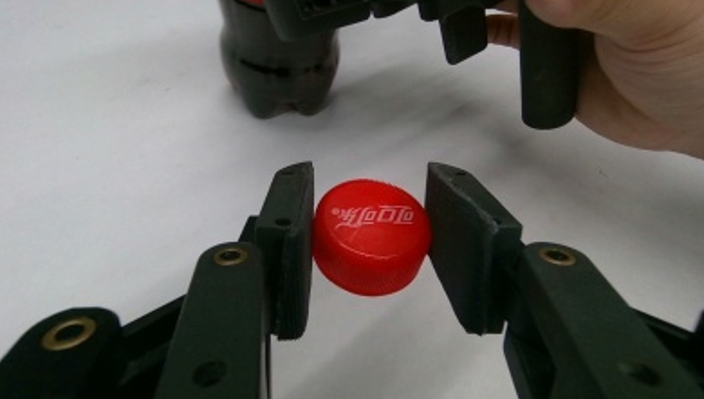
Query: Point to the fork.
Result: I don't see the fork anywhere in the frame.
Query: which one is more distant the surface at (522, 295) or the surface at (69, 138)
Result: The surface at (69, 138) is the more distant one.
Query: Depth reading at the surface at (210, 156)?
Result: About 19.3 centimetres.
Query: Where in the image do you see the red bottle cap, and how far from the camera (in centimeters)?
Result: (372, 237), 9.5 centimetres
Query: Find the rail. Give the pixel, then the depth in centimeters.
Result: I don't see a rail.
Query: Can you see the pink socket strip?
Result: No
